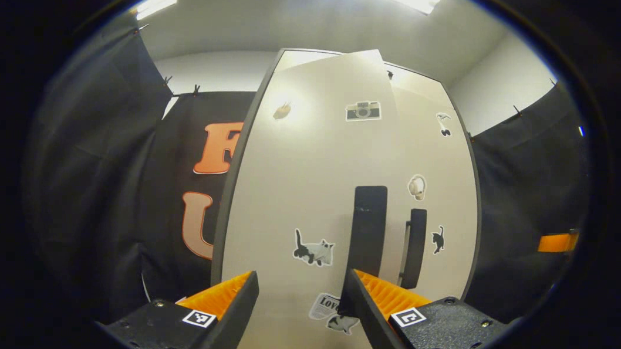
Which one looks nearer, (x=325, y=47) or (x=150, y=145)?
(x=150, y=145)

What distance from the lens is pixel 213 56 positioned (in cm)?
114.2

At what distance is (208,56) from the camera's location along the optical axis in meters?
1.147

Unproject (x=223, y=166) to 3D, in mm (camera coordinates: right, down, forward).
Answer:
(-361, -43, 726)

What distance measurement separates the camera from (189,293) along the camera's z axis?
0.507 metres

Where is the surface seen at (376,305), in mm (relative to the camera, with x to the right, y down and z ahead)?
(41, 88, 81)

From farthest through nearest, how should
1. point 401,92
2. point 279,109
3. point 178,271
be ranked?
point 178,271 → point 401,92 → point 279,109

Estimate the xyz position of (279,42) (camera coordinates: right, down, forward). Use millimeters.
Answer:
(-264, -1372, 1286)

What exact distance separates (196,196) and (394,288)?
769mm

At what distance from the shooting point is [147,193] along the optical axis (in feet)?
1.874

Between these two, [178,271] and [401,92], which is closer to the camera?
[401,92]

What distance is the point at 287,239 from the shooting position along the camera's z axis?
0.232 m

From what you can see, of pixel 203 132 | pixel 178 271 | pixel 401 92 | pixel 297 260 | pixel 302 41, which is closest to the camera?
pixel 297 260

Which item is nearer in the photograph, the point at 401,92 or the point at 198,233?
the point at 401,92

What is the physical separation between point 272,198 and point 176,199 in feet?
2.085

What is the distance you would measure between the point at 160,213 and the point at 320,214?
73.8 centimetres

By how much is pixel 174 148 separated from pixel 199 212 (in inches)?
14.56

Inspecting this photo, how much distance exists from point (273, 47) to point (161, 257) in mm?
1929

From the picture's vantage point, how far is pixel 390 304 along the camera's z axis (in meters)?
0.080

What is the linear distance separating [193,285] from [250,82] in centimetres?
134.3

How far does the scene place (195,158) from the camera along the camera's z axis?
2.342 feet

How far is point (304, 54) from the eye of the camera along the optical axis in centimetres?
40.7

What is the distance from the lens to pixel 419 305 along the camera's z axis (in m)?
0.071
